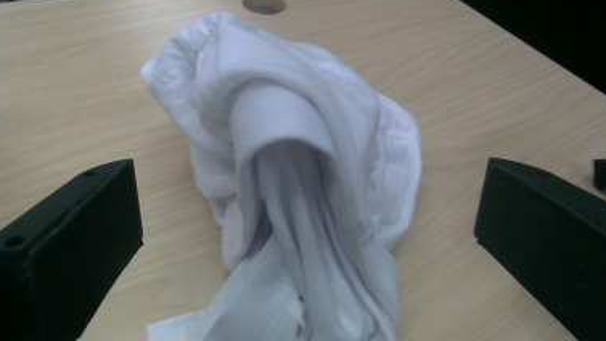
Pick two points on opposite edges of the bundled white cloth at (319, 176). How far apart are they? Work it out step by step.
Real span: about 13.7 cm
Edges: (196, 176), (418, 176)
Span in the image = 418 - 196 = 222 px
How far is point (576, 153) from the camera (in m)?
0.291
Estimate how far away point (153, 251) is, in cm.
20.5
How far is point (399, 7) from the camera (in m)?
0.423
